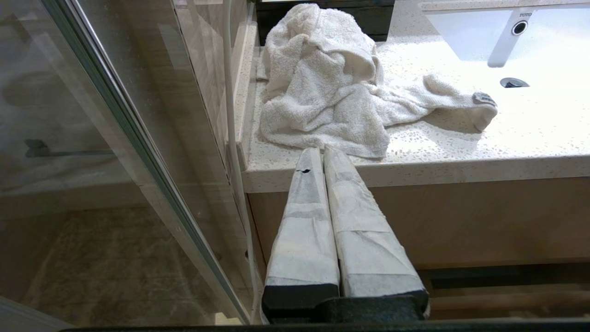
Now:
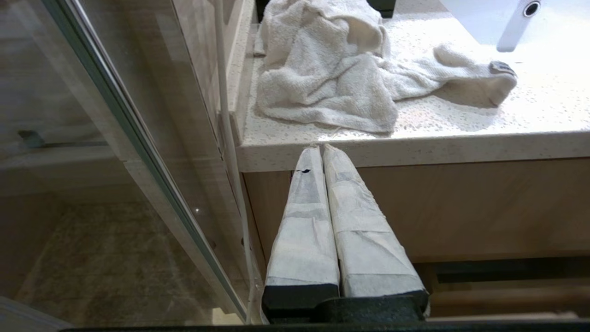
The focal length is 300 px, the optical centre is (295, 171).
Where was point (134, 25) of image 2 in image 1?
[157, 78]
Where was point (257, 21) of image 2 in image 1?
[259, 44]
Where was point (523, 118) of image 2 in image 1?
[504, 143]
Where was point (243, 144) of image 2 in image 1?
[248, 169]
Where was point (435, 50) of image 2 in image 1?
[424, 78]
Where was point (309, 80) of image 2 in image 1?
[308, 110]
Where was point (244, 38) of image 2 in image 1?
[248, 67]
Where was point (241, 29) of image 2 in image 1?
[245, 58]
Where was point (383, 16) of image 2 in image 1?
[378, 41]
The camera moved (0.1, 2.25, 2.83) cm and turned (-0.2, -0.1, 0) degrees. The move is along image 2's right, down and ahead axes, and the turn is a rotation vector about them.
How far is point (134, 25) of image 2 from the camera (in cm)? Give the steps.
Match in image 1: (157, 78)
Lens distortion: small
Without the rotation = (157, 78) rotated by (0.2, 0.1, 0) degrees = (157, 77)
Disparity in y = 77 - 25 = 52 px
Pixels from centre = 77 - 171 = -94 px
Depth = (focal length * move down - pixels from centre * move ahead) / disparity = (300 * 2.25 - (-94) * 2.83) / 52 = (675 - (-266.02)) / 52 = 941.02 / 52 = 18.1 cm
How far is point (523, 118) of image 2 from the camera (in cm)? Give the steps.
Match in image 1: (504, 143)
Lens distortion: small
Without the rotation = (504, 143) rotated by (0.2, 0.1, 0) degrees = (505, 142)
Disparity in y = 142 - 118 = 24 px
Pixels from centre = 142 - 171 = -29 px
Depth = (focal length * move down - pixels from centre * move ahead) / disparity = (300 * 2.25 - (-29) * 2.83) / 24 = (675 - (-82.07)) / 24 = 757.07 / 24 = 31.5 cm
